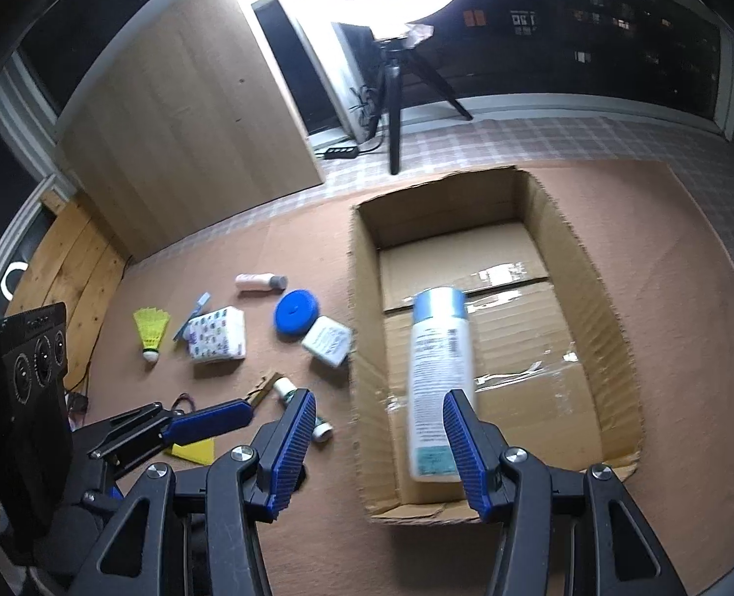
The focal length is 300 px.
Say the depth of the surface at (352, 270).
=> 22.9 centimeters
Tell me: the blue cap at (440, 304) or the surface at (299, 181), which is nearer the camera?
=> the blue cap at (440, 304)
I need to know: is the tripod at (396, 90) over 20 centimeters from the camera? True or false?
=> true
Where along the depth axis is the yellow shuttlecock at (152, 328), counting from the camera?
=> 36.7 centimeters
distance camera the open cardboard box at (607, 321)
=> 14.9 centimeters
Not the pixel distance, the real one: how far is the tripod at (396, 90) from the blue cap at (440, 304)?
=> 29.9 centimeters
